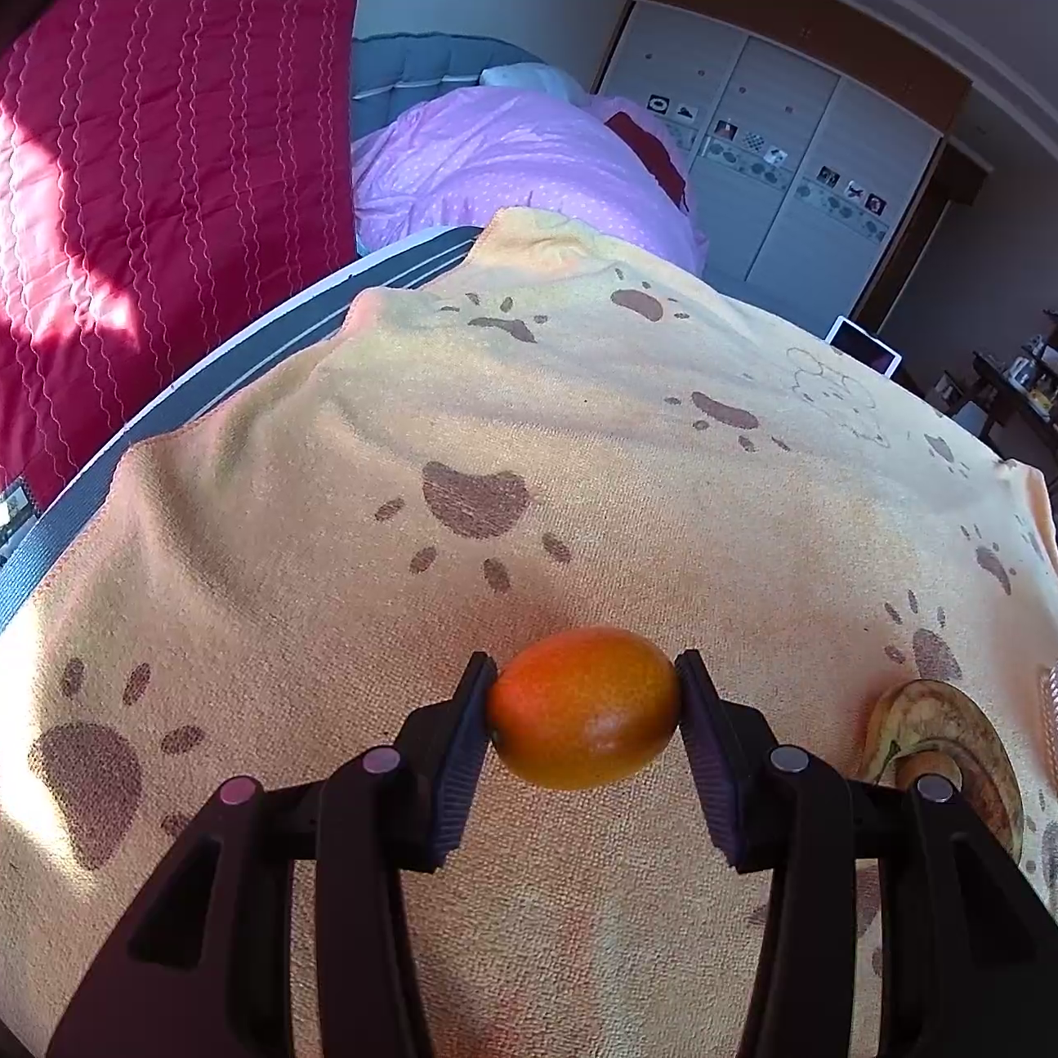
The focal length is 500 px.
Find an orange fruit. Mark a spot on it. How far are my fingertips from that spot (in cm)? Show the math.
Where the fingertips would meet: pixel (584, 666), depth: about 13.1 cm
Orange fruit: pixel (582, 705), depth: about 9.8 cm
Forward = object depth - fingertip depth = 9.8 - 13.1 = -3.3 cm
Right of the fingertips: about 0.0 cm
Down from the fingertips: about 0.0 cm
Distance = sqrt(forward^2 + right^2 + down^2) = sqrt((-3.3)^2 + 0.0^2 + 0.0^2) = 3.3 cm
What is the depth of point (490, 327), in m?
0.260
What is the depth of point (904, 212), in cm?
249.0
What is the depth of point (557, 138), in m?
0.894
